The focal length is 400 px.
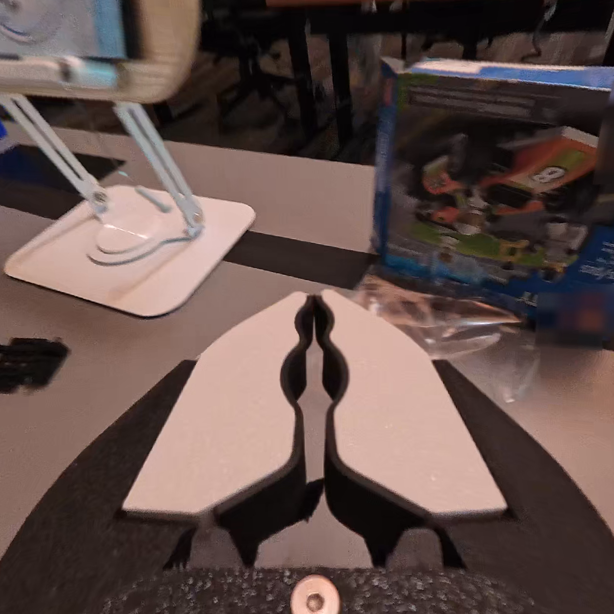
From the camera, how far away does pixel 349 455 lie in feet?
0.235

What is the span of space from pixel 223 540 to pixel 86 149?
0.692 meters

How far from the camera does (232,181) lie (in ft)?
1.581

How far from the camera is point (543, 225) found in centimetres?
23.3

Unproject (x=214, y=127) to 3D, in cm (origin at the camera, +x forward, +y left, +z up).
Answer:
(244.7, 55.3, 106.7)

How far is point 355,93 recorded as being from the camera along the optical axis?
2.451 metres

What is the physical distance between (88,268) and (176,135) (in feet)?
7.688

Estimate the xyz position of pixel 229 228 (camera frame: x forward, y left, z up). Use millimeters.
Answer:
(407, 78, 78)

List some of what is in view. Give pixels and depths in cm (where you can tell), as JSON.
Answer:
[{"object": "empty clear plastic bag", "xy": [453, 322]}, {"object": "blue lego box", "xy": [509, 195], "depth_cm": 23.5}, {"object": "chassis", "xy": [10, 362], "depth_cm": 32.4}]

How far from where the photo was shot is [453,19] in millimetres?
1328

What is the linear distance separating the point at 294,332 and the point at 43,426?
0.262 m

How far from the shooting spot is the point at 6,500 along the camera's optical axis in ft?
0.804

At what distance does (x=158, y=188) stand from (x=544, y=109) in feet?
1.388

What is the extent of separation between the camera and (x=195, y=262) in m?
0.377

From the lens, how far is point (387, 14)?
140.0 cm
